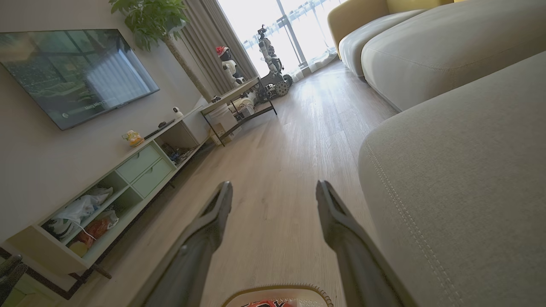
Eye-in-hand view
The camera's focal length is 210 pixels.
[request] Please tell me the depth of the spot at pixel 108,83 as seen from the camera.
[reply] 2.00 meters.
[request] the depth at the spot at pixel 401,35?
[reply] 0.97 meters.
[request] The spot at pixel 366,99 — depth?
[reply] 1.48 meters.
